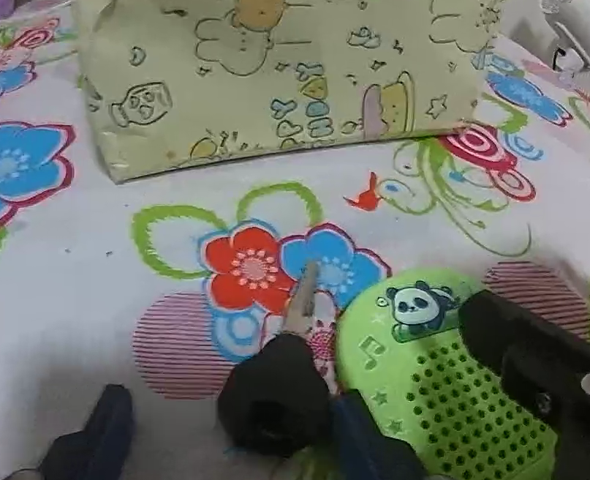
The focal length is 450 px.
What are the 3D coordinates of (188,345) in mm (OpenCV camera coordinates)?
(-33, 33, 135)

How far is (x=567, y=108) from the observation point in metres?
0.326

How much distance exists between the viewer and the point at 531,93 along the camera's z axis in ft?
1.083

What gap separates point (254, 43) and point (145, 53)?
4.1cm

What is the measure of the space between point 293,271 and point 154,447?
7.8 centimetres

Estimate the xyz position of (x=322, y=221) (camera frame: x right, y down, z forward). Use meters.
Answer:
(0.011, -0.008, 0.181)

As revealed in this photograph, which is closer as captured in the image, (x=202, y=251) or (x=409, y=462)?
(x=409, y=462)

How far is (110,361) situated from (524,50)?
1.669ft

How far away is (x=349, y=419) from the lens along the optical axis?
10.2cm

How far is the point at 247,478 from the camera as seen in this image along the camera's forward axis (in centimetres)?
10.8

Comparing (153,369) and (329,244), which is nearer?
(153,369)

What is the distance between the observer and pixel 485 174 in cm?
22.5

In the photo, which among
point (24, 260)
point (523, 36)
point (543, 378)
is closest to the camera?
point (543, 378)

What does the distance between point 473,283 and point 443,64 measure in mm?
110

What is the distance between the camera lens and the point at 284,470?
111mm

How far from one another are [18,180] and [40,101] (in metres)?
0.085

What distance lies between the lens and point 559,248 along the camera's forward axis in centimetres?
19.2

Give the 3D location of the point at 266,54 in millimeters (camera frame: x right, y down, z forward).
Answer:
(-9, -73, 166)

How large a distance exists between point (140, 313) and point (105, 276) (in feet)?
0.073

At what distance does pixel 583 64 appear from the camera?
646 millimetres

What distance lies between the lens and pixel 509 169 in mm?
234

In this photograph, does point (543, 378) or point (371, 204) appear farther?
point (371, 204)

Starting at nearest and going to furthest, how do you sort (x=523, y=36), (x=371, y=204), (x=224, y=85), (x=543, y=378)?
(x=543, y=378) < (x=224, y=85) < (x=371, y=204) < (x=523, y=36)
